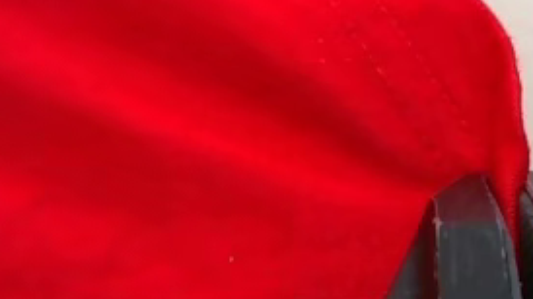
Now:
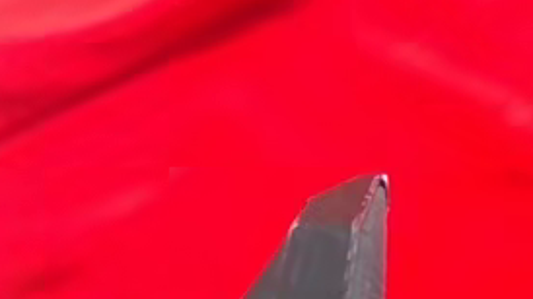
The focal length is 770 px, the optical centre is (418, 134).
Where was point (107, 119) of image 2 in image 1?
out of view
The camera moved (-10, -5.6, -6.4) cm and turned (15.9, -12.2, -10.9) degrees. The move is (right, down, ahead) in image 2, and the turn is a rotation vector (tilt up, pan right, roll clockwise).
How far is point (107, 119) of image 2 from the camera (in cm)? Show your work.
Match in image 1: out of view, so can't triangulate
Depth by eye ≈ 20.8 cm
